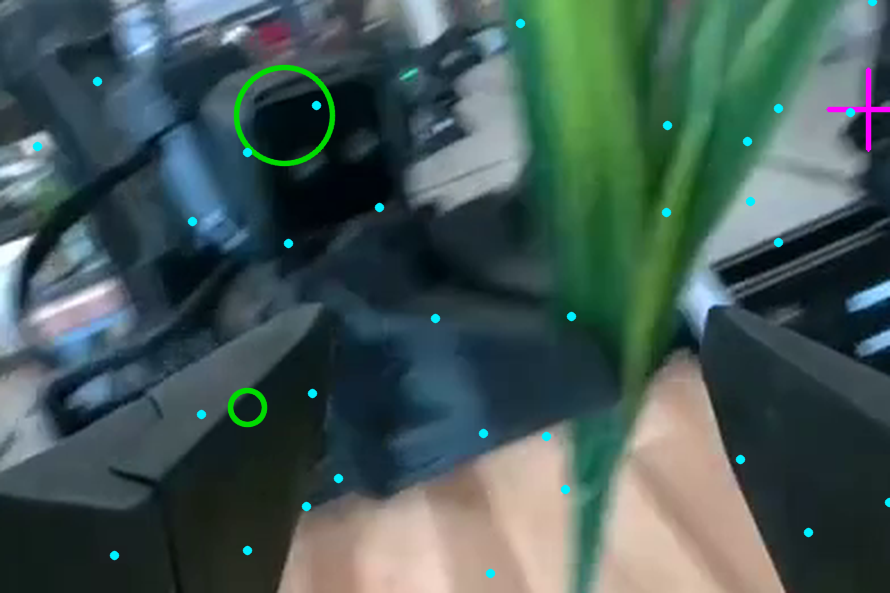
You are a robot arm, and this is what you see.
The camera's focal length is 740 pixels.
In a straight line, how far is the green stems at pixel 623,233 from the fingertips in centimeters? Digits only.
3.3
